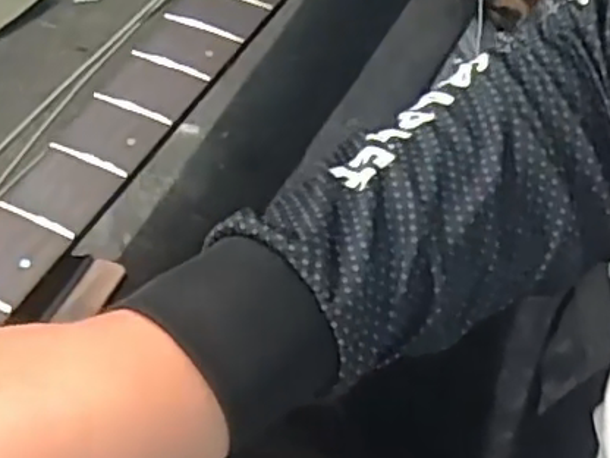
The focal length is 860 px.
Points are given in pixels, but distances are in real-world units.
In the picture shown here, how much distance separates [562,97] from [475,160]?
1.96 inches

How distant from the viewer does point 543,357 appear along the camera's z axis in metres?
0.573

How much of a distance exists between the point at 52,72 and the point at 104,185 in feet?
0.596

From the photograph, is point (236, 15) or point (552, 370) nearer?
point (236, 15)

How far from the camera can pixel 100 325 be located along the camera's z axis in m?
0.287

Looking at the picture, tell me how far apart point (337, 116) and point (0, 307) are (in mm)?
242

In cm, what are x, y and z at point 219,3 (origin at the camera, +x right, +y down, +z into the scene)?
(-4.7, -12.4, 46.6)

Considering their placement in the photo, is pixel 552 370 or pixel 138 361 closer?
pixel 138 361

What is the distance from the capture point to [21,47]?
536 millimetres

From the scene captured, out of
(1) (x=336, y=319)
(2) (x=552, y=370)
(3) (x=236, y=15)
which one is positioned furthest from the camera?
(2) (x=552, y=370)

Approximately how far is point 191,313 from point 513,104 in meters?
0.159

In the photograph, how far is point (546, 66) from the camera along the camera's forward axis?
36.6cm

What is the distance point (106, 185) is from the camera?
1.253ft

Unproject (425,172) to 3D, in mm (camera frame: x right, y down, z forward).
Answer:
(45, -22, 335)

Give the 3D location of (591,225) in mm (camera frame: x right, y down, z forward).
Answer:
(113, -2, 363)

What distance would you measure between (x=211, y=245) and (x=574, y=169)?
0.489 ft

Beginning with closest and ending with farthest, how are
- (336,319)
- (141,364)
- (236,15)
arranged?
(141,364) → (336,319) → (236,15)

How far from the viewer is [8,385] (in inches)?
10.33

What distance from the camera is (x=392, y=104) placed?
523 mm

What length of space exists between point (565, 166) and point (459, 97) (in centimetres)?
4.9

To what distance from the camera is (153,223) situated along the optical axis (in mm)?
453

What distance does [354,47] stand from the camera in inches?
22.10
